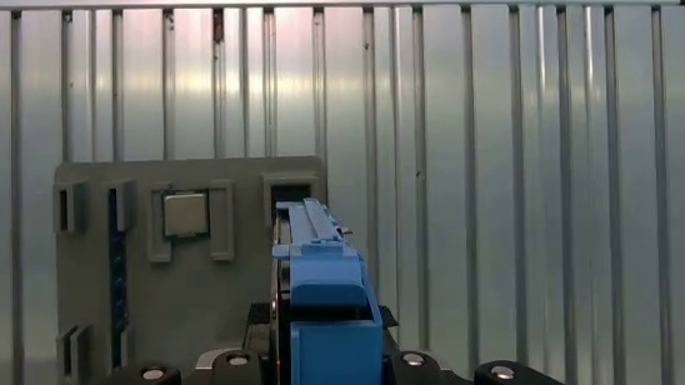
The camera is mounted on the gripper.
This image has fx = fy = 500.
For a grab at the centre of this view, which way should the robot correct to get the grey holder located at (188, 330), left or right? left
Which side of the chip located at (184, 215) would you tap to send it toward the middle of the picture, left or right? left
